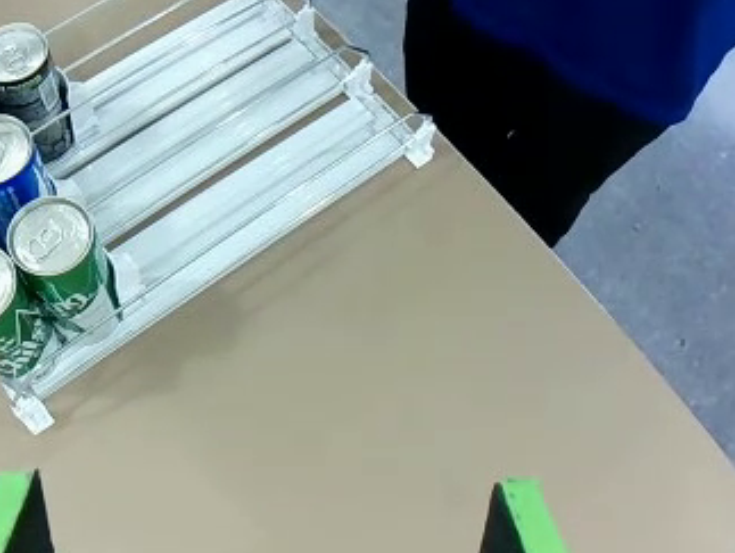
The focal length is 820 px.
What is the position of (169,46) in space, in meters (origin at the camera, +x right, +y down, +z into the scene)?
(-0.167, -0.198, 0.669)

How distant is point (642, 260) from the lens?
1676mm

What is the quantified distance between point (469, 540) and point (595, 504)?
0.322ft

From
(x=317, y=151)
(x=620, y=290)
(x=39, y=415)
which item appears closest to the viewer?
(x=39, y=415)

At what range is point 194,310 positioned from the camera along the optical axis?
58.5 cm

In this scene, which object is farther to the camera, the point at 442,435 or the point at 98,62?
the point at 98,62

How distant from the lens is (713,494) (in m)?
0.581

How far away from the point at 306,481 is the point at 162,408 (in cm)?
11.2

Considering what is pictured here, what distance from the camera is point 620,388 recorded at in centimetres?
60.5

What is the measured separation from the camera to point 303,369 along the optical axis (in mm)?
579

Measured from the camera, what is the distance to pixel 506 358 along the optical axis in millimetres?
603

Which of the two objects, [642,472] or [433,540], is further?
[642,472]

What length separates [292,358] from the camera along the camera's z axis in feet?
1.905

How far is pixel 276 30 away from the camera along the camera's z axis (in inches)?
27.06

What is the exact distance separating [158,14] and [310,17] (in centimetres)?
13.8

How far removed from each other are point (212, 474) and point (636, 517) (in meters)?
0.309

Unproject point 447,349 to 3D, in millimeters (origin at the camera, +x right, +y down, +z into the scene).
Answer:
(59, 53, 599)

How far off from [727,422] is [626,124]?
1023mm

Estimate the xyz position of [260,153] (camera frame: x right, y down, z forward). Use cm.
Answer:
(-8.4, -9.8, 64.2)

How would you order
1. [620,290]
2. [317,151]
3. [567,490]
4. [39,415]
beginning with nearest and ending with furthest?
[39,415] → [567,490] → [317,151] → [620,290]

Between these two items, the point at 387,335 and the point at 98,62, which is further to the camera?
the point at 98,62

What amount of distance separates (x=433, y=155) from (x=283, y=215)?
0.136 meters

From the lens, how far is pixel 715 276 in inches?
66.41
